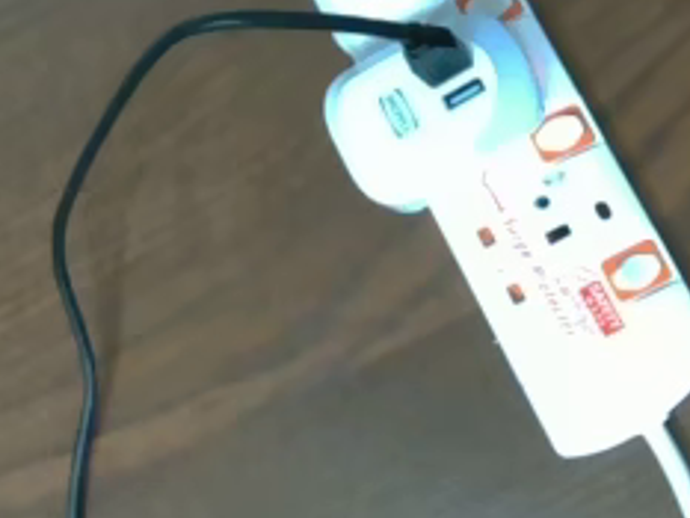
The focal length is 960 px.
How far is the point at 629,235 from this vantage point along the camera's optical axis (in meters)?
0.321

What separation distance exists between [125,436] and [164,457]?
0.018 meters

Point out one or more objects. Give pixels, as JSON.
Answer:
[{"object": "cable", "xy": [78, 315]}]

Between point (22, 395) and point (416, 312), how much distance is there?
0.167m

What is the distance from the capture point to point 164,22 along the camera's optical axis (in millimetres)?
401

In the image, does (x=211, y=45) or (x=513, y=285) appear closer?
(x=513, y=285)

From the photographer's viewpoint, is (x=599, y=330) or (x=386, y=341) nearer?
(x=599, y=330)

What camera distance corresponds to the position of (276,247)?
378 millimetres

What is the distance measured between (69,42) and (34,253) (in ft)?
0.293

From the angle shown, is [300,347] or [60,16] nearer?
[300,347]

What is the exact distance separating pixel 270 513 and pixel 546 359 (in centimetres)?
12.3

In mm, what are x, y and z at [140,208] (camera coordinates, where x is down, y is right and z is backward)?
(-20, -82, -395)

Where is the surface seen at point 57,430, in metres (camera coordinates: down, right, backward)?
(0.069, -0.114, -0.396)

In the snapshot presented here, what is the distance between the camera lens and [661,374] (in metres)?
0.312

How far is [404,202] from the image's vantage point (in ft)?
1.045

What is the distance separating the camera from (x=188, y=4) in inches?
15.69

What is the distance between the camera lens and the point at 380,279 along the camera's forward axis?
366 millimetres

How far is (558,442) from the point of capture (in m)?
0.320
